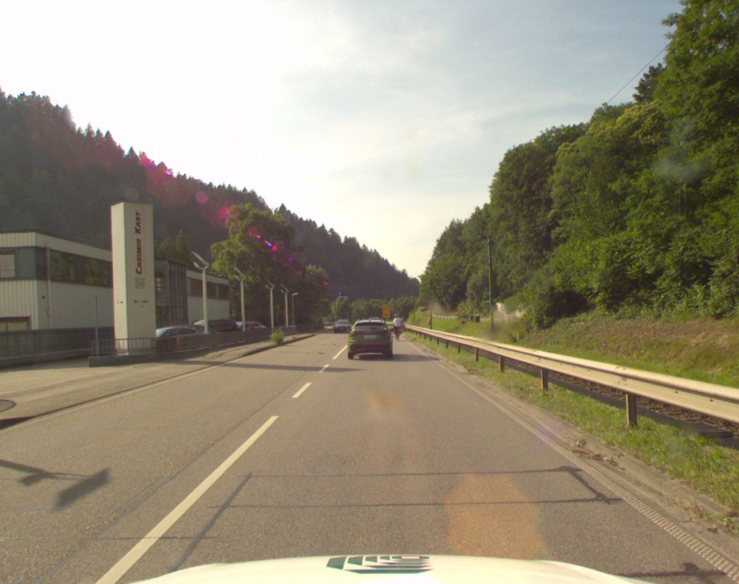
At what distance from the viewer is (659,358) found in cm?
2450

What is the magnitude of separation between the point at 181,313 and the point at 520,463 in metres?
44.7

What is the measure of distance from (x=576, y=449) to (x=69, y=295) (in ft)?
105

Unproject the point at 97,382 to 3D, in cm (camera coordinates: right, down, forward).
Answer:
(-703, 231, 1607)

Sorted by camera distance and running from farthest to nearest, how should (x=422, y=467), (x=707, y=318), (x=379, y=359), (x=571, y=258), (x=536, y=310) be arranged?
(x=536, y=310) → (x=571, y=258) → (x=707, y=318) → (x=379, y=359) → (x=422, y=467)

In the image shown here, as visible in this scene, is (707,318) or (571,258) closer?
(707,318)

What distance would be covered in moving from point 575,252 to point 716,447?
3535 centimetres

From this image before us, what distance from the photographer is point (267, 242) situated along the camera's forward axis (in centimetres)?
7533

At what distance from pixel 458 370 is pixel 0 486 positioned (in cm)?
1345

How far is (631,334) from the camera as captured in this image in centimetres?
2981

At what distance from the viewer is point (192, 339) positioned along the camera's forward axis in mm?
26478

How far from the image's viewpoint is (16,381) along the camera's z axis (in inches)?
720

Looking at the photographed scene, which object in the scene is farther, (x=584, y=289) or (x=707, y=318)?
(x=584, y=289)

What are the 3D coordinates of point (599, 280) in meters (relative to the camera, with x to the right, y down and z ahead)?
(12.43, -0.60, 33.93)

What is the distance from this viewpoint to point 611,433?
7.04 m

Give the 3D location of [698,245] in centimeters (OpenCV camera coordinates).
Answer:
(1418, -194, 2714)

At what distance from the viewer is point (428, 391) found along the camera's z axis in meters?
12.7

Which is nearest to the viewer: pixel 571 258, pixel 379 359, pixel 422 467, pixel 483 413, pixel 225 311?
pixel 422 467

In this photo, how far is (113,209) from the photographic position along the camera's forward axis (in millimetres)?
24934

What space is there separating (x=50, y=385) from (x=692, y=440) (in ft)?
47.6

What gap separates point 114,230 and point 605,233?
29.3 m

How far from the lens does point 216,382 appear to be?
1565cm

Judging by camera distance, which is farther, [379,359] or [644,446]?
[379,359]
